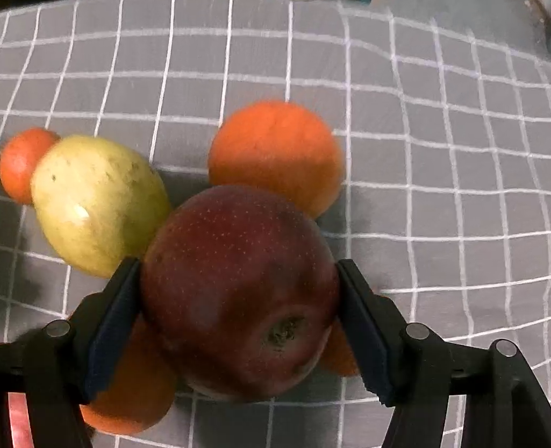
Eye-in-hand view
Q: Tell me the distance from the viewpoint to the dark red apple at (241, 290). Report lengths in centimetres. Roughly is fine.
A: 8
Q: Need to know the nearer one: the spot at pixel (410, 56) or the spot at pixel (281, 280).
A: spot at pixel (281, 280)
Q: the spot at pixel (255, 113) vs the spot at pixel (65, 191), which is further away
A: spot at pixel (255, 113)
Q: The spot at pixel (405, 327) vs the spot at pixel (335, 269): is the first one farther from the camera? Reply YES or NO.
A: NO
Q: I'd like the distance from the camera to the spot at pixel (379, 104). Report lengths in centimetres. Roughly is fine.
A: 20
